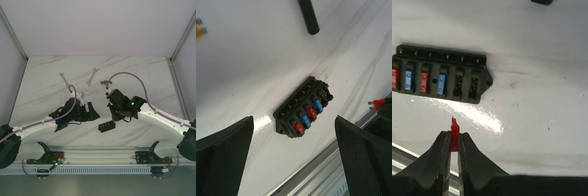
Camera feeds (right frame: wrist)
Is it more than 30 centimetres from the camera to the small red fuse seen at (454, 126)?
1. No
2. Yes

1

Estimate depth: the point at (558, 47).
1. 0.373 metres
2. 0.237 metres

2

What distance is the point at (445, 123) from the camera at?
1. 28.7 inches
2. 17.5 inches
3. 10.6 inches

3

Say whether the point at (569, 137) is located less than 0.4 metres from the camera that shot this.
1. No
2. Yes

2

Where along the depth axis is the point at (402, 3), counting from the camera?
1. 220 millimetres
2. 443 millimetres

1

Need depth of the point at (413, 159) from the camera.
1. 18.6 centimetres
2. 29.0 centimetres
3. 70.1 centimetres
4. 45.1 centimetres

2

